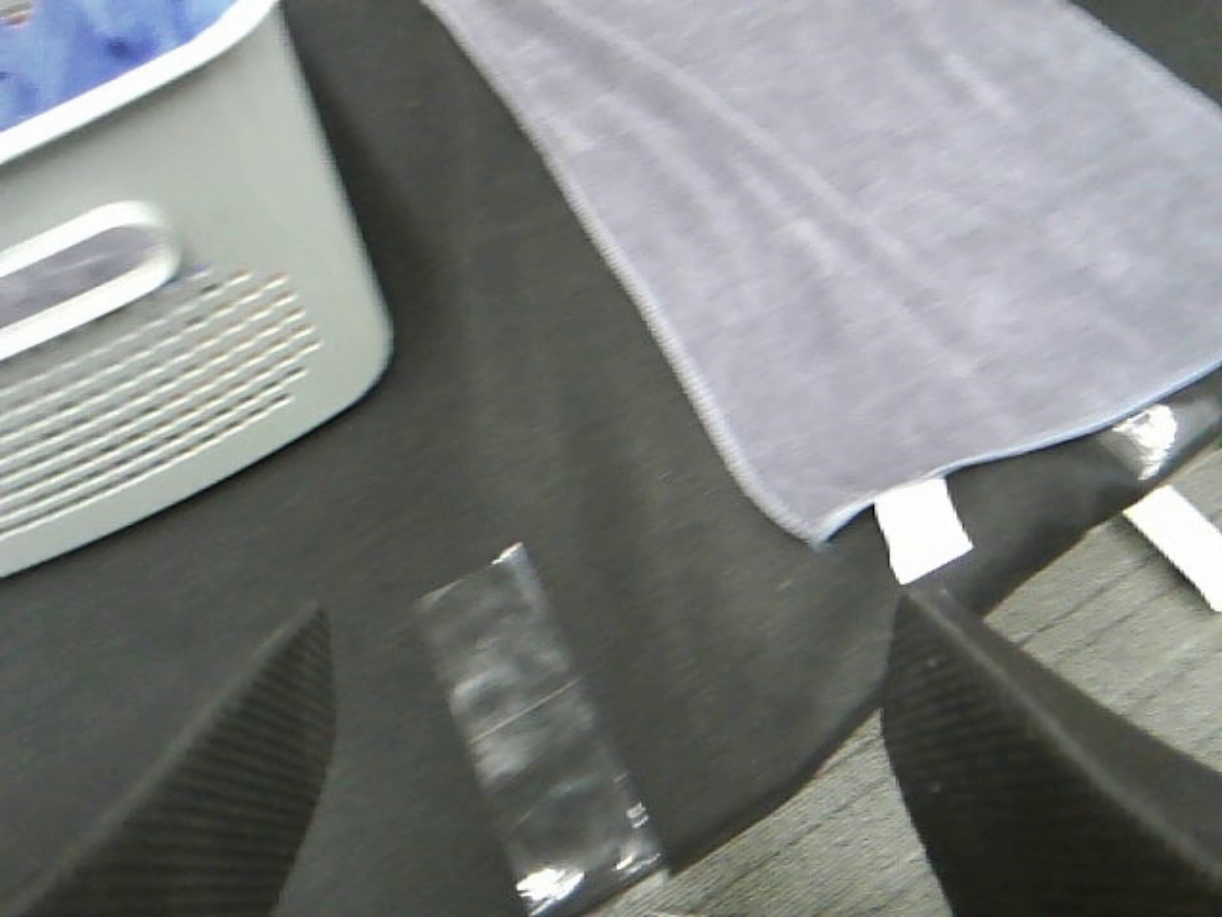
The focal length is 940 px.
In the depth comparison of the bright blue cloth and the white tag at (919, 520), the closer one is the white tag.
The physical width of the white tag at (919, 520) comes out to 3 cm.
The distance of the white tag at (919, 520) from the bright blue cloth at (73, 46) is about 45 cm.
